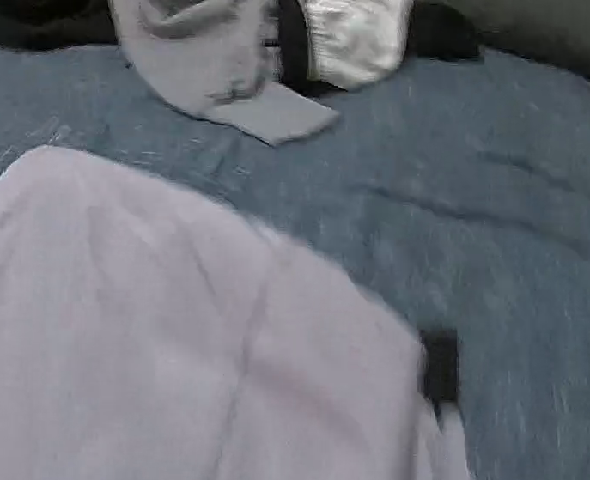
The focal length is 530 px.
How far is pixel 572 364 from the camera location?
0.276m

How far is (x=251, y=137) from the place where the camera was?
0.413 m

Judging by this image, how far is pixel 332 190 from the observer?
0.369 meters

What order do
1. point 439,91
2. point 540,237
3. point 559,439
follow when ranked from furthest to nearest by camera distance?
1. point 439,91
2. point 540,237
3. point 559,439

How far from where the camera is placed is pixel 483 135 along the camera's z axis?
451mm

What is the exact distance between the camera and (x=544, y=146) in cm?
45.4

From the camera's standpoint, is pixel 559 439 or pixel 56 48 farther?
pixel 56 48

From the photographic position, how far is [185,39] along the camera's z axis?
478 mm

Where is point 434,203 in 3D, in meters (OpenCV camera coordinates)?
(0.098, -0.028, 0.368)

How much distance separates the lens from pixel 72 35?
0.527m

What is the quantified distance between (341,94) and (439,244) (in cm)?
19.8

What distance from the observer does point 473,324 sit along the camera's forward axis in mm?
291

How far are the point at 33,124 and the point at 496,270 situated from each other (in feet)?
1.266

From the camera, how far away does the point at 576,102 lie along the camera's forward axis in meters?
0.536

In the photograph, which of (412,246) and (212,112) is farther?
(212,112)

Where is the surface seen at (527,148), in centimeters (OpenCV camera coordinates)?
(20.9, -9.2, 44.7)

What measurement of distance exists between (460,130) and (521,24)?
0.222 metres

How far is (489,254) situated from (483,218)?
0.124ft

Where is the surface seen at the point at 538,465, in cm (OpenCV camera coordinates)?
(12.4, 10.3, 22.7)

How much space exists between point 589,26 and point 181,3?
1.470 feet

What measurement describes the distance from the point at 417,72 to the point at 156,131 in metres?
0.278

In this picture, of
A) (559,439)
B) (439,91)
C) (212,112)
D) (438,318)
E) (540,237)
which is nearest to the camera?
(559,439)
